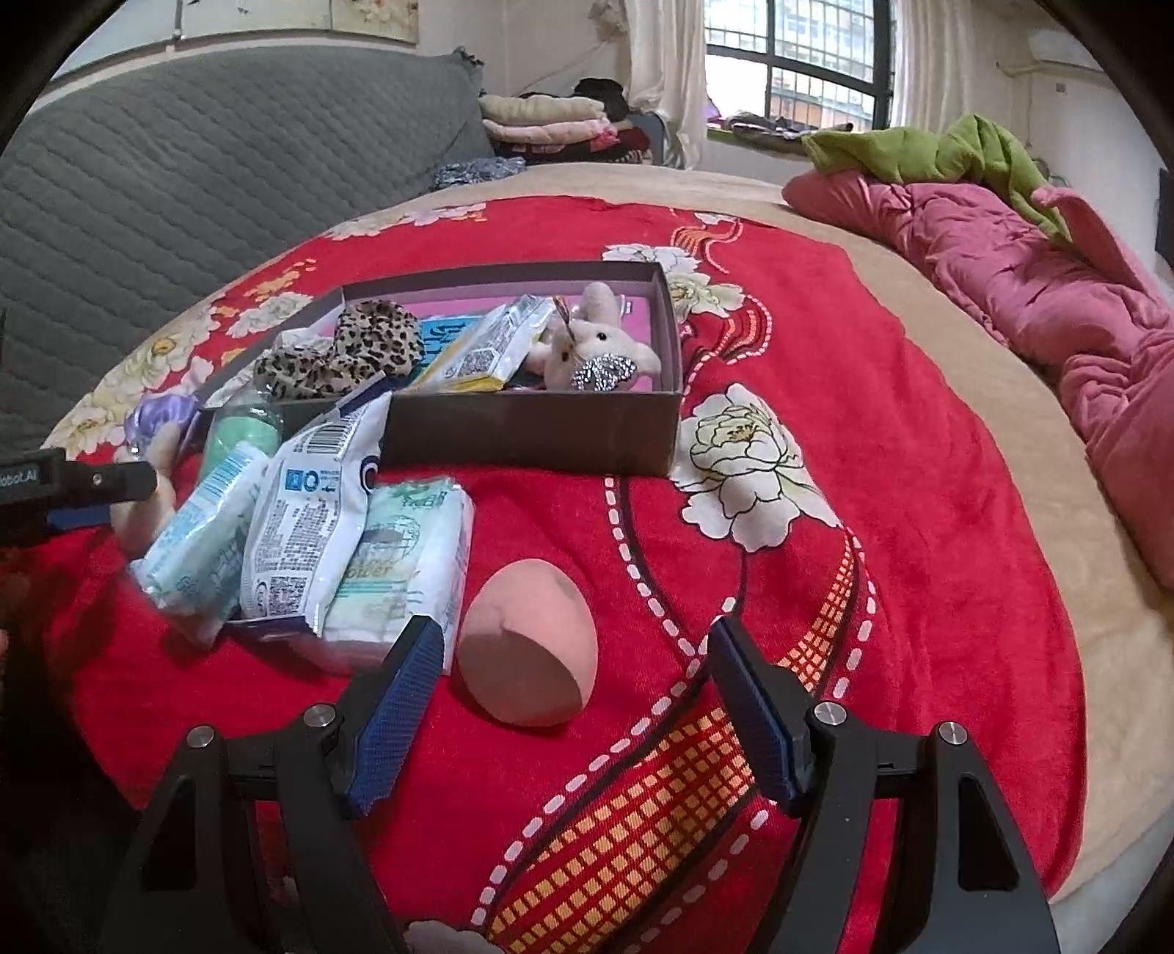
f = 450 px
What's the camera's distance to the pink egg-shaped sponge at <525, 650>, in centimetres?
11.1 centimetres

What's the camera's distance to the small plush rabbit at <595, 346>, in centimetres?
19.2 centimetres

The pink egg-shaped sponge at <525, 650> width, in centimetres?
3.9 centimetres

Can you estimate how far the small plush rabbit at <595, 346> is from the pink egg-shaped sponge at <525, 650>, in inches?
5.4 inches

